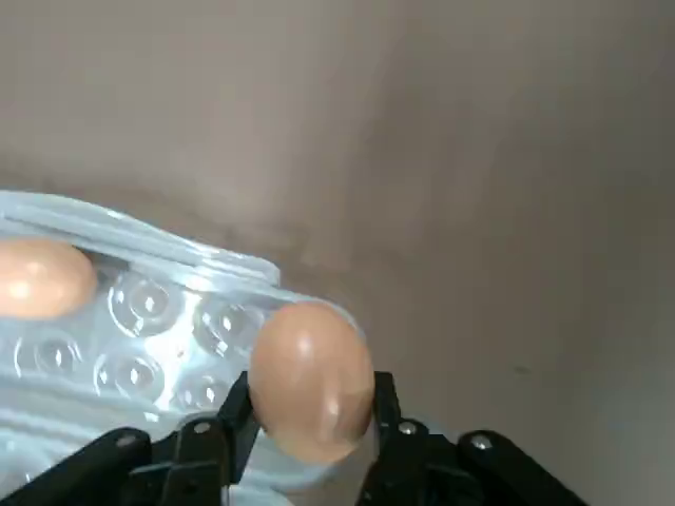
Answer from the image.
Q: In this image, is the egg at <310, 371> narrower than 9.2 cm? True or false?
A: True
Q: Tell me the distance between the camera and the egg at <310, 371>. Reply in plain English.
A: 12.5 cm, roughly.
